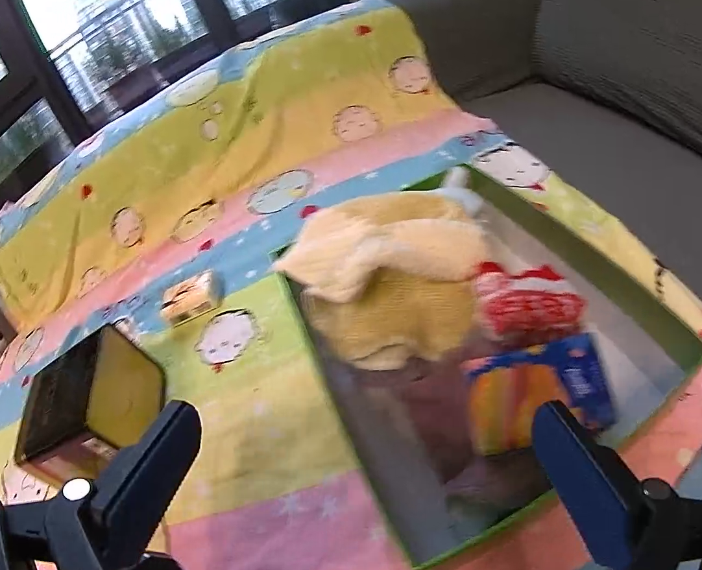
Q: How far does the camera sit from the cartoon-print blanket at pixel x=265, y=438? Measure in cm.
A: 29.8
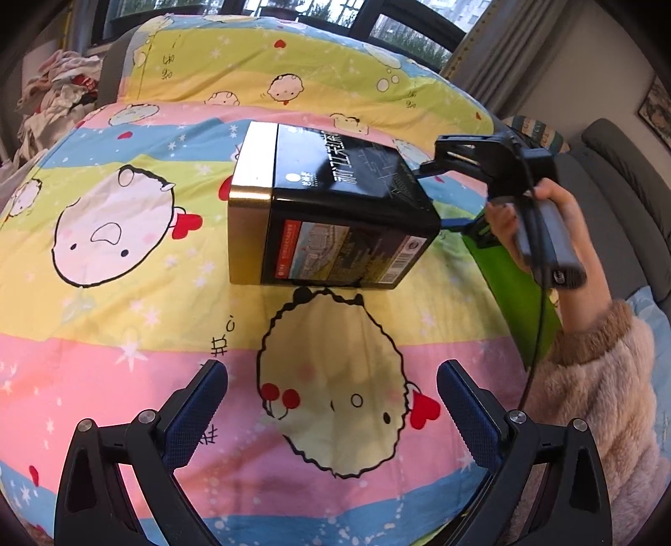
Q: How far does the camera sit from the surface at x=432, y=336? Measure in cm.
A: 23.6
